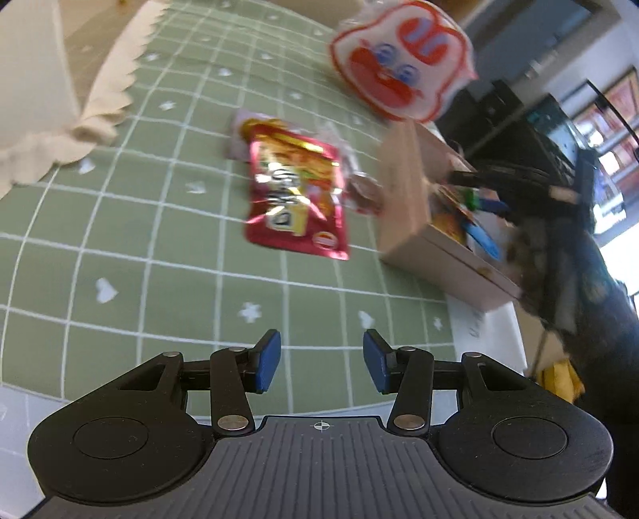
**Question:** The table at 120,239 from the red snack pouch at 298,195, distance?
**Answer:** 5.7 inches

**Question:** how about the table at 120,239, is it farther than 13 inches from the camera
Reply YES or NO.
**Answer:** NO

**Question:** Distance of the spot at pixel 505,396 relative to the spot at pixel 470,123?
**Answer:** 95.4 inches

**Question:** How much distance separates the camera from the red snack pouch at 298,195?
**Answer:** 9.6 inches

